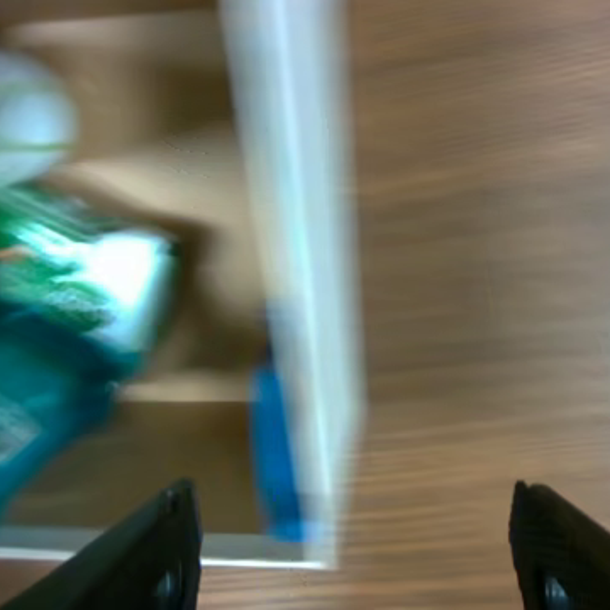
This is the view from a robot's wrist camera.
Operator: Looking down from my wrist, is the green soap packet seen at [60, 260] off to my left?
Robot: Yes
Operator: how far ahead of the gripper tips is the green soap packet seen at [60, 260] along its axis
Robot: 15.0 centimeters more.
